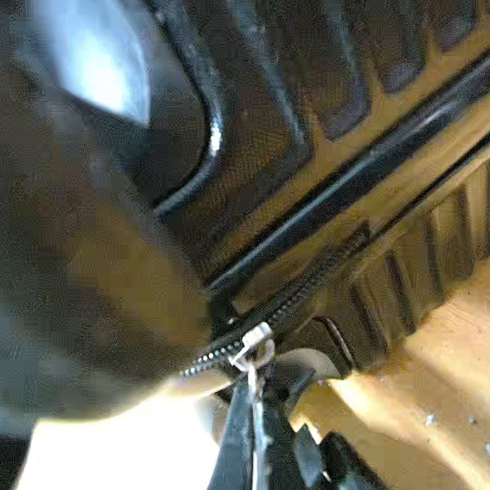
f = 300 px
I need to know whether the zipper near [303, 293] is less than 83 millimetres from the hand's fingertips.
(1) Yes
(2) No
(1)
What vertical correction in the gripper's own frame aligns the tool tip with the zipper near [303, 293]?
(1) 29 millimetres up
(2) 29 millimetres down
(1)
